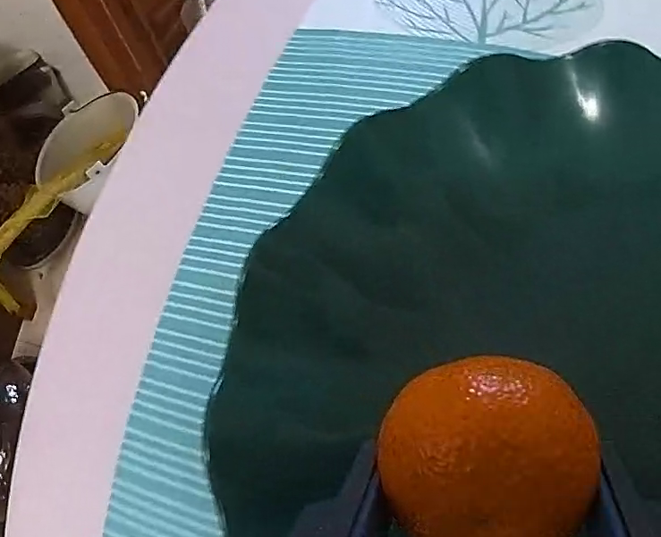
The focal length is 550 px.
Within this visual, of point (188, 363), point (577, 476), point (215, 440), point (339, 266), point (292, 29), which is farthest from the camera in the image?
point (292, 29)

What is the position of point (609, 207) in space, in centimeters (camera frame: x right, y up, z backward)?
(8.3, 2.0, -14.9)

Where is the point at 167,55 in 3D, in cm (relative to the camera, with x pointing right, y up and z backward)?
(-41.7, 50.6, -122.6)

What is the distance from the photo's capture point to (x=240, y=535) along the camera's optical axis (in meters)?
0.119

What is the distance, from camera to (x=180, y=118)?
0.715 feet

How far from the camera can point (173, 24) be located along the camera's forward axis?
122.1 centimetres

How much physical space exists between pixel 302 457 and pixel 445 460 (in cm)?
4.8

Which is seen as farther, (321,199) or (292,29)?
(292,29)

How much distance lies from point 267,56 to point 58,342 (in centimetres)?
13.9

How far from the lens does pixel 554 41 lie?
0.645 feet

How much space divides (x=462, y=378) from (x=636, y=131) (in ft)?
0.366

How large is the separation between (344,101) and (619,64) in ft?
0.325

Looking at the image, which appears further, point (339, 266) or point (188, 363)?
point (188, 363)

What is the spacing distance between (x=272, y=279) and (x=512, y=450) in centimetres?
7.7

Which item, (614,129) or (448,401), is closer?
(448,401)

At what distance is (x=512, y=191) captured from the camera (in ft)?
0.510

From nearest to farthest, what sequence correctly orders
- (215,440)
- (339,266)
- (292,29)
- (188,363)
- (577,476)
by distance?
1. (577,476)
2. (215,440)
3. (339,266)
4. (188,363)
5. (292,29)

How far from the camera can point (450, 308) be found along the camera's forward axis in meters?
0.146

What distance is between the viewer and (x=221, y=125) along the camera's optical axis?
210mm

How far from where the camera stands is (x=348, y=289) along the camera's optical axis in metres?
0.146

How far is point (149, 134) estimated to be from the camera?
218mm

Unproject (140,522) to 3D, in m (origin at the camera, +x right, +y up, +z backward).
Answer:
(-0.063, -0.074, -0.150)

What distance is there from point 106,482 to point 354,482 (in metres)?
0.102
